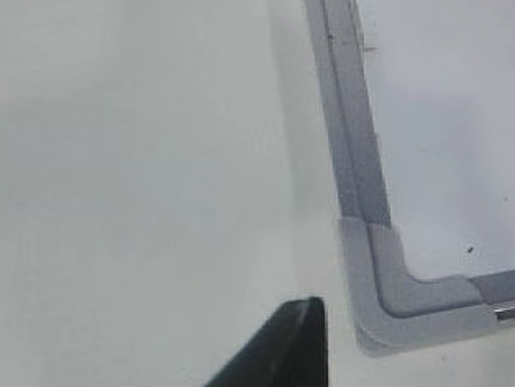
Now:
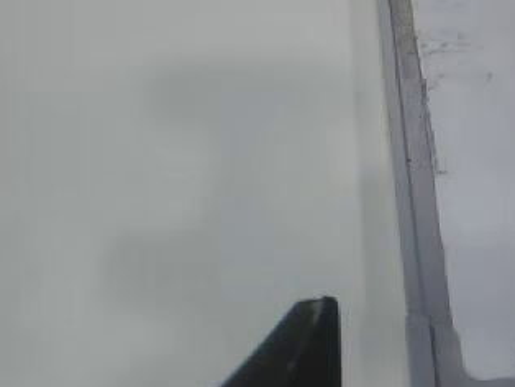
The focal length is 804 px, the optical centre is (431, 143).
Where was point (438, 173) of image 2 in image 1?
[365, 49]
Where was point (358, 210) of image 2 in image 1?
[276, 98]
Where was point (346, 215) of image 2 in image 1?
[263, 104]
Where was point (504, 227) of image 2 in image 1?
[443, 108]
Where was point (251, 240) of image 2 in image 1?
[155, 139]
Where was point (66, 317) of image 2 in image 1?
out of view
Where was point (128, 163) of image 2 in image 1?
out of view
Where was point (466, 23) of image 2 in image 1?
out of view
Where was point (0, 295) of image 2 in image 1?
out of view
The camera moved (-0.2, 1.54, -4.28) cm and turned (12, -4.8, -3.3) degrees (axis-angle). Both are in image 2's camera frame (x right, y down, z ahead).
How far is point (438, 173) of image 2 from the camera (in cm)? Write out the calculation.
Match in image 1: (365, 49)
Lens distortion: small
With the camera's turn undone = (365, 49) rotated by (-12, 4.8, 3.3) degrees = (433, 216)
Parallax in y = 216 − 173 = 43 px
Pixels from centre = 216 − 143 = 73 px
Depth = (focal length × move down − pixels from centre × move ahead) / parallax = (804 × 1.54 − 73 × (-4.28)) / 43 = (1238.16 − (-312.44)) / 43 = 1550.6 / 43 = 36.1 cm
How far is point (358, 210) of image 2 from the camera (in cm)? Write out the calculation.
Match in image 1: (276, 98)
Lens distortion: small
With the camera's turn undone = (276, 98) rotated by (-12, 4.8, 3.3) degrees = (342, 260)
Parallax in y = 260 − 210 = 50 px
Pixels from centre = 260 − 143 = 117 px
Depth = (focal length × move down − pixels from centre × move ahead) / parallax = (804 × 1.54 − 117 × (-4.28)) / 50 = (1238.16 − (-500.76)) / 50 = 1738.92 / 50 = 34.8 cm
